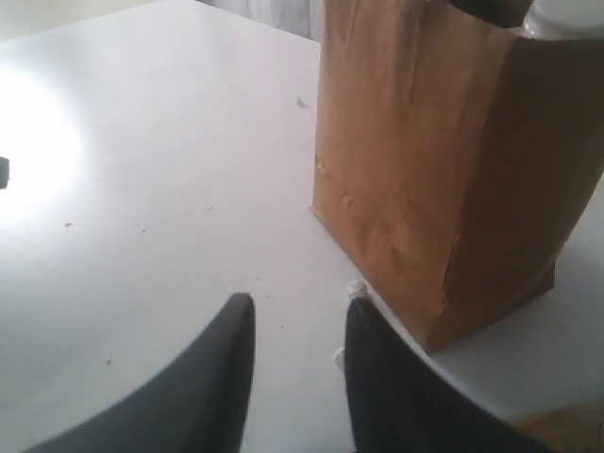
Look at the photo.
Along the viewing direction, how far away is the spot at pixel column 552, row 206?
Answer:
31.2 centimetres, roughly.
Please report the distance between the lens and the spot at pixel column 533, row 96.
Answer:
It's roughly 23.7 centimetres from the lens.
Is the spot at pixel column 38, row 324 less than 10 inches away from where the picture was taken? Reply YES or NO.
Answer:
NO
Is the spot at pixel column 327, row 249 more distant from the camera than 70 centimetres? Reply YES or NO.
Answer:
NO
